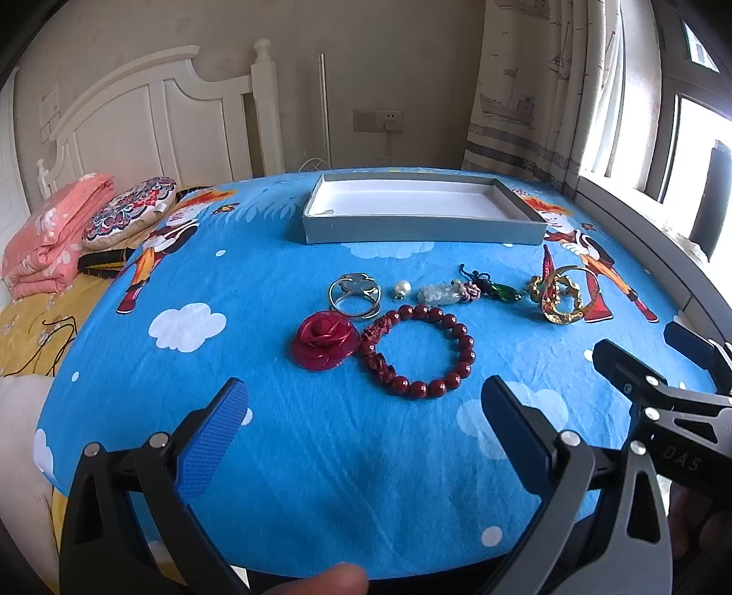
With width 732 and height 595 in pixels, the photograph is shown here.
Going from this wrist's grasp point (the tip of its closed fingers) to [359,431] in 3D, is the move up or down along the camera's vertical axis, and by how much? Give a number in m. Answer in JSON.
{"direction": "down", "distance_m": 0.041}

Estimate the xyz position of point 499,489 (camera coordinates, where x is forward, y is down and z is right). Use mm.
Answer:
(119, 105, 76)

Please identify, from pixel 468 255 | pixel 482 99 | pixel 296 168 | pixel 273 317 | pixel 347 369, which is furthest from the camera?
pixel 296 168

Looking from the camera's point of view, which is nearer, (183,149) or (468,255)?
(468,255)

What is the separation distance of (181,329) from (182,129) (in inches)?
39.34

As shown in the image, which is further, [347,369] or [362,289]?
[362,289]

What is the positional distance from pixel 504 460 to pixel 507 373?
0.065 metres

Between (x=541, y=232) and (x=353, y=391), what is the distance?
290 millimetres

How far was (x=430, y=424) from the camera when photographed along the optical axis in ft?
0.505

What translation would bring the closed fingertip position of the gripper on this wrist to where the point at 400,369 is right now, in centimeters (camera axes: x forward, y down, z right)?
(5.5, 1.1, 2.4)

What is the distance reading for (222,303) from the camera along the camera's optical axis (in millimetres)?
236

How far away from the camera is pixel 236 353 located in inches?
7.68

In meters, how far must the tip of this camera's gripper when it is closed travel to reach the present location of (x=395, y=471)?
0.061

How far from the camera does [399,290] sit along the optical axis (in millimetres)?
233

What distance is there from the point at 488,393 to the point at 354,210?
31.5 cm

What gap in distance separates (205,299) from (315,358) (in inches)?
5.57

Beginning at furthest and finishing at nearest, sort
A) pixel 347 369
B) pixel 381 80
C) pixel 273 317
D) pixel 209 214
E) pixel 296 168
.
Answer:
1. pixel 296 168
2. pixel 381 80
3. pixel 209 214
4. pixel 273 317
5. pixel 347 369

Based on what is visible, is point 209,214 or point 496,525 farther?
point 209,214

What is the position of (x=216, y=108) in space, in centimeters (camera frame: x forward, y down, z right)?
(72.0, -68.0, -52.2)

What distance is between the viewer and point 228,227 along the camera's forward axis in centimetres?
35.2

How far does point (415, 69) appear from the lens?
2.380ft

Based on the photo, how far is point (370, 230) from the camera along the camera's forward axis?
29.4cm

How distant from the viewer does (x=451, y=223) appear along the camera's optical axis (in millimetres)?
286

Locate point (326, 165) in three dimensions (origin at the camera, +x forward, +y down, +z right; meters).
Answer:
(0.885, -0.464, -0.130)

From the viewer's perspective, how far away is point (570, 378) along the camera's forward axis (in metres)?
0.167

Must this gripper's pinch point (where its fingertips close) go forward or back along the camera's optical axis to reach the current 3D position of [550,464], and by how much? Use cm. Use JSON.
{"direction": "back", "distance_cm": 7.5}

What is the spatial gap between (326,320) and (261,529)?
13.9cm
